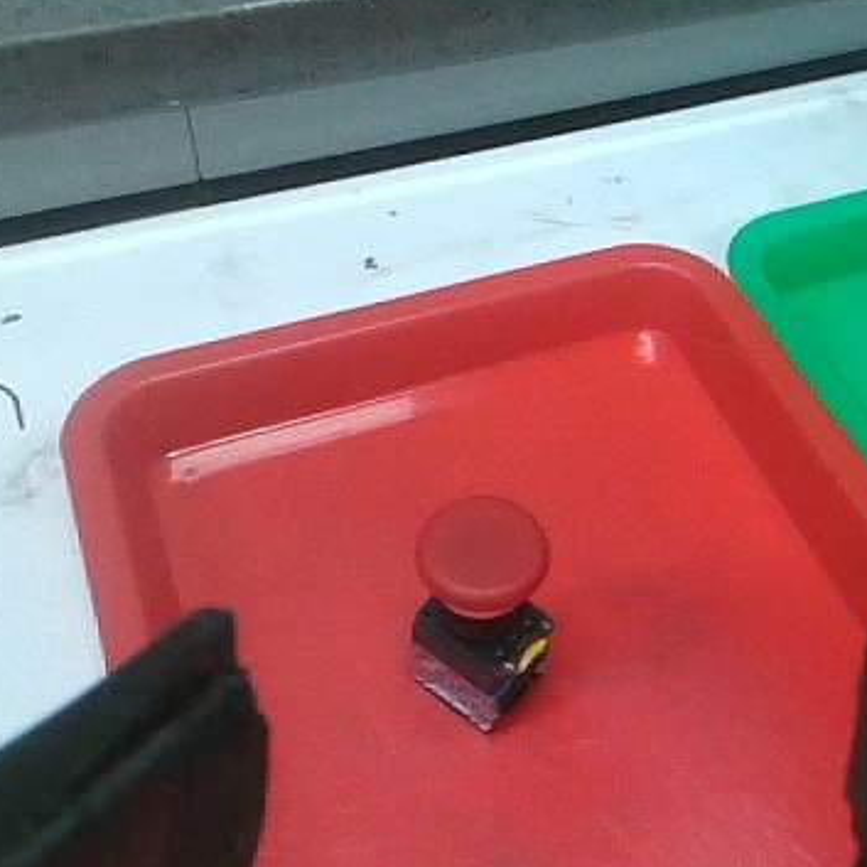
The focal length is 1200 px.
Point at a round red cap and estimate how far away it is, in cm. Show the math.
Position in the image: (482, 553)
Opposite edges: (438, 598), (525, 511)
Apparent span = √((525 - 438)² + (598 - 511)²) = 123 px
Physical span ≈ 3.6 cm
Distance from the camera = focal length × physical span / apparent span = 1200 × 3.6 / 123 = 35.1 cm
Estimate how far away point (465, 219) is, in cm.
55.3
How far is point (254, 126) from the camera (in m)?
0.54
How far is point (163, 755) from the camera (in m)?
0.09
